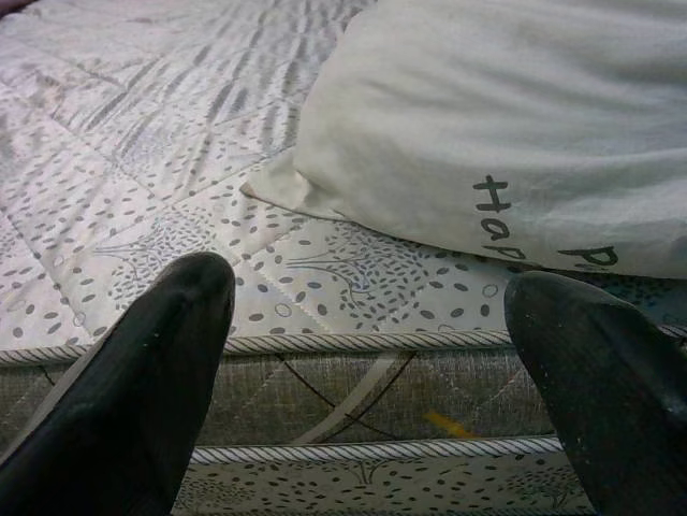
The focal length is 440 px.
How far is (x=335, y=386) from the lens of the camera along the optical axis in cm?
24.5

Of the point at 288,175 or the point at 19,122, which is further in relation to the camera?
the point at 19,122

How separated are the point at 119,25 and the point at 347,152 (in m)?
0.784

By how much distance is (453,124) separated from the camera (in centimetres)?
22.4

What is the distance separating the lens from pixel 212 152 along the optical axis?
1.364 feet

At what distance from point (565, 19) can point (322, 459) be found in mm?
270

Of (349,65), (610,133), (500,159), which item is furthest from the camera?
(349,65)

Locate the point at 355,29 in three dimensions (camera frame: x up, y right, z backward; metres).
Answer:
(0.145, 0.006, -0.276)

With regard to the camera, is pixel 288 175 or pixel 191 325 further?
pixel 288 175

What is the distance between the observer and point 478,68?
0.219 m

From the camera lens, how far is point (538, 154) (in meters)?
0.198

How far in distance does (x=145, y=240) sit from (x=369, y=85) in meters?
0.196

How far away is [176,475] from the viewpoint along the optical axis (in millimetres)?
74

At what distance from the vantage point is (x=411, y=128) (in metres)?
0.243

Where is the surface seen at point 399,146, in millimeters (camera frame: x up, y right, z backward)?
(64, 31, -253)

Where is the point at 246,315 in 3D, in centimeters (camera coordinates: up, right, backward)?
(-3.4, -6.0, -26.2)

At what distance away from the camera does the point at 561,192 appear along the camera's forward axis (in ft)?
0.628

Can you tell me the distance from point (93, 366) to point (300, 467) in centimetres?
24.9

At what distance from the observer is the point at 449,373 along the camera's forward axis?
24.0 cm

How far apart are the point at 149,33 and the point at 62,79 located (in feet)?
0.683

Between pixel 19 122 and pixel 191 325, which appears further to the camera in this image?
pixel 19 122

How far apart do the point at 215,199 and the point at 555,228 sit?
10.18 inches

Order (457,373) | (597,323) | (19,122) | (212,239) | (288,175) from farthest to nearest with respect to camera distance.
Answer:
(19,122) → (288,175) → (212,239) → (457,373) → (597,323)
